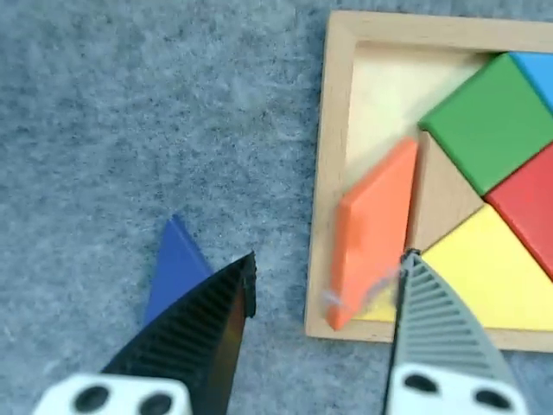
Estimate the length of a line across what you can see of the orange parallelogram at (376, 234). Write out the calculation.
Physical span ≈ 2.5 cm
Edge pixels: (336, 229), (404, 238)
Apparent span = √((404 − 336)² + (238 − 229)²) = 69 px
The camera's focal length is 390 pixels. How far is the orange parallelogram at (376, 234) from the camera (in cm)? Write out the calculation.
Depth = focal length × physical span ÷ apparent span = 390 × 2.5 ÷ 69 = 14.1 cm
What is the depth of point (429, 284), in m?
0.109
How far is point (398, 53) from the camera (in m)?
0.138
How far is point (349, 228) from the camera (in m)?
0.139
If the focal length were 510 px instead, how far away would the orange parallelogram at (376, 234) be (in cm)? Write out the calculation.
Depth = focal length × physical span ÷ apparent span = 510 × 2.5 ÷ 69 = 18.5 cm
